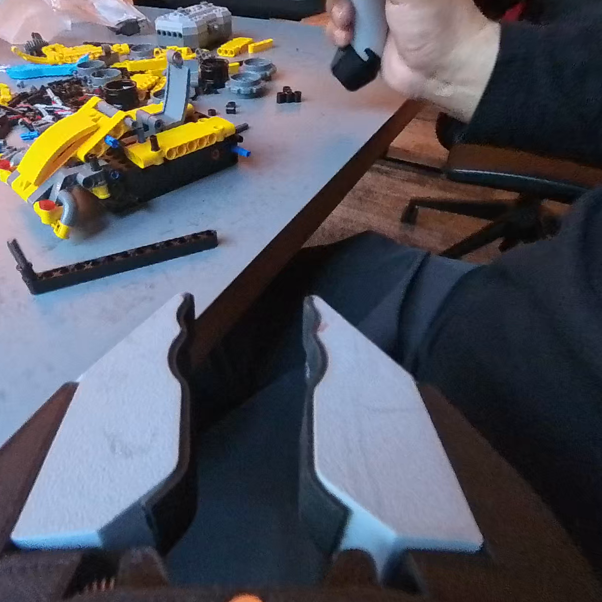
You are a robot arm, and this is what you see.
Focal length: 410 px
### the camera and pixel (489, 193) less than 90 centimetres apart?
No.

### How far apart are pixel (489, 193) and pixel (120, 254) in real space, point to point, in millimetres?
I'd say 1697 millimetres.

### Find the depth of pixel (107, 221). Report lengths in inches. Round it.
10 inches from the camera.

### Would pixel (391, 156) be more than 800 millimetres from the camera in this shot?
Yes.

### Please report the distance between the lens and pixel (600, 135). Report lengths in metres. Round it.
Pixel (600, 135) sits about 0.36 metres away.

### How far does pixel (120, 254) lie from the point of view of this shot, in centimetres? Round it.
I'd say 21 centimetres.

